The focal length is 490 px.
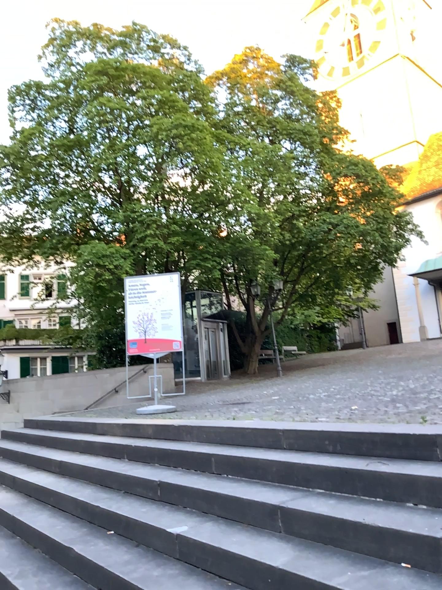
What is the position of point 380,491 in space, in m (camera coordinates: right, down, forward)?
(0.83, 1.05, 2.53)

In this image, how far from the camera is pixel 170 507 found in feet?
10.9

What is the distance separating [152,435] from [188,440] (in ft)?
2.22

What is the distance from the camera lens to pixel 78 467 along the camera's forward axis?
4672mm

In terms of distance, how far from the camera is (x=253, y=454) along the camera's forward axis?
3363 millimetres

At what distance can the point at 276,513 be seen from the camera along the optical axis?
2.62 m

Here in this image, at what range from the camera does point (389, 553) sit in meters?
2.11

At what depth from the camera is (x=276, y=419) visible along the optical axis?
3.96 m

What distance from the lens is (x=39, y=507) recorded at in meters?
4.27

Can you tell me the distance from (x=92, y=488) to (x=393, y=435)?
2629mm

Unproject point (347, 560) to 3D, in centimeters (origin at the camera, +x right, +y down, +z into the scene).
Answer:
(56, 119, 214)

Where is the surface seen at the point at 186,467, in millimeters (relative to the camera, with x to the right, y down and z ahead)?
(-269, 1434, 3916)

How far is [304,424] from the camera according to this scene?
3.47 m

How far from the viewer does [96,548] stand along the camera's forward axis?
309cm
